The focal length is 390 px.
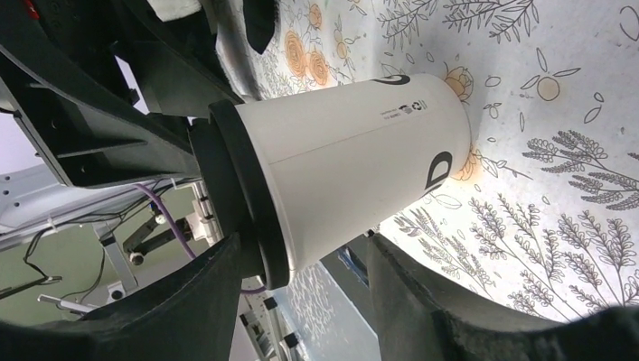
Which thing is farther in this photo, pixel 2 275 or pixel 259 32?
pixel 2 275

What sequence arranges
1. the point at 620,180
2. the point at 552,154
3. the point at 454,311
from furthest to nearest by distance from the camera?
the point at 552,154 → the point at 620,180 → the point at 454,311

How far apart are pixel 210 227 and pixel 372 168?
144.4 centimetres

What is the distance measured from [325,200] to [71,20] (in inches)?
6.96

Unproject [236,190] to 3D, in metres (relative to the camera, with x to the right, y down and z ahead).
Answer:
(-0.031, 0.004, 0.144)

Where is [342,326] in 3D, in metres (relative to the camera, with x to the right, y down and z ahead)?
(0.028, 0.186, 0.494)

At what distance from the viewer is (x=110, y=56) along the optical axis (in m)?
0.239

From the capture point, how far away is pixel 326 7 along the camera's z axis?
10.80 inches

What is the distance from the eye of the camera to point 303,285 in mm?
603

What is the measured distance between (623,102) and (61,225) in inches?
36.90

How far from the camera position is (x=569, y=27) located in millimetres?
141

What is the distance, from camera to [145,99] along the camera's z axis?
257 millimetres

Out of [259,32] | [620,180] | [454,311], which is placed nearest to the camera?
[454,311]

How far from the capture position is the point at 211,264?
0.343 ft

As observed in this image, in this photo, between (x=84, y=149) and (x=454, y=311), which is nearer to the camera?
(x=454, y=311)

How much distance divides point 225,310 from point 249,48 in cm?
38.6

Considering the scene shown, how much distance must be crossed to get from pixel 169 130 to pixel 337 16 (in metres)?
0.136

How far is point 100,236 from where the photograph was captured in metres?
0.886

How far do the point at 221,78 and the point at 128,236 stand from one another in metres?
1.244

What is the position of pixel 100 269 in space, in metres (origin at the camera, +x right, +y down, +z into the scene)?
(-0.535, 0.217, 0.927)

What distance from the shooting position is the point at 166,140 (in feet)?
0.668

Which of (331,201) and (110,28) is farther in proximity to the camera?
(110,28)

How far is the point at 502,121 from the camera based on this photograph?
0.587 ft
